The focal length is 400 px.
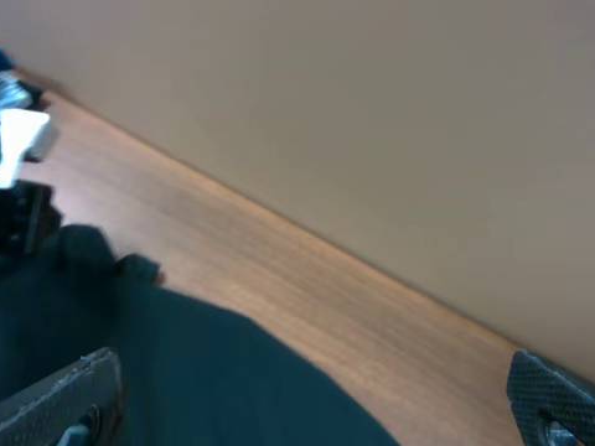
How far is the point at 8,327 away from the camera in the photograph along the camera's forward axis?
16.55 inches

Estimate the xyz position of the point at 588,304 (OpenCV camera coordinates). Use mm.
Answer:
(369, 103, 482)

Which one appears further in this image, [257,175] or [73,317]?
[257,175]

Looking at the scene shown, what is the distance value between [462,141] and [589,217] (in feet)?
0.512

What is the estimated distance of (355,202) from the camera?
1.761 feet

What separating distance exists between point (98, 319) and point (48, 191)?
15.8 cm

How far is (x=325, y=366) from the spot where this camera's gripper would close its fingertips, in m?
0.432

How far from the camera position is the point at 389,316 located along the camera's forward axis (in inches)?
22.48

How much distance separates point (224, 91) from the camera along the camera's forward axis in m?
0.499

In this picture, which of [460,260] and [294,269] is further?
[294,269]

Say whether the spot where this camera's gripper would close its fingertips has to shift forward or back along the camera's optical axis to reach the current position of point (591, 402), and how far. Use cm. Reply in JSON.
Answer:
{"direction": "back", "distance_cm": 2.9}

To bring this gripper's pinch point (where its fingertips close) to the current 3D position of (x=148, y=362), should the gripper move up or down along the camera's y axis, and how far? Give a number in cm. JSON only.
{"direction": "down", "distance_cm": 11.7}

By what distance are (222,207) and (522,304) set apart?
17.71 inches

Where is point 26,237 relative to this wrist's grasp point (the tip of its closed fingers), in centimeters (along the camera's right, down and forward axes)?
(-23.3, -2.3, 25.6)

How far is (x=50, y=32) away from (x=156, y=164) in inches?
8.56

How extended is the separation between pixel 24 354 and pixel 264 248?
296mm

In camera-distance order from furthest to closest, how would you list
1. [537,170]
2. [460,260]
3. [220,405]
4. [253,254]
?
[253,254] > [460,260] > [220,405] > [537,170]

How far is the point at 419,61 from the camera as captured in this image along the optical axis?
1.203ft

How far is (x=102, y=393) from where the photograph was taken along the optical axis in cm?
8.8

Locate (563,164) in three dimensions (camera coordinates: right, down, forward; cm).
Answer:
(25.9, -5.7, 37.3)

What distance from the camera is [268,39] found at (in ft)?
1.387

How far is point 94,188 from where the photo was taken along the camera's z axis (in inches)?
22.40

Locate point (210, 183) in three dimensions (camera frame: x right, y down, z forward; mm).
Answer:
(-133, -60, 629)

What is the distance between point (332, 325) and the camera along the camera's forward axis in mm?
538

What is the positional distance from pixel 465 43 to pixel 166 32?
33.5 cm

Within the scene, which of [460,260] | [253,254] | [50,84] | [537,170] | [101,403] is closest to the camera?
[101,403]
